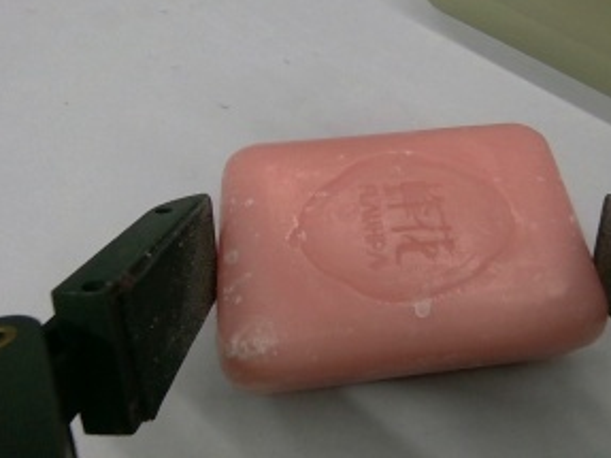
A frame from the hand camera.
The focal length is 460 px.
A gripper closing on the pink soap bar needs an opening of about 6.5 cm.
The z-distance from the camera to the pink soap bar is 9.2 cm.
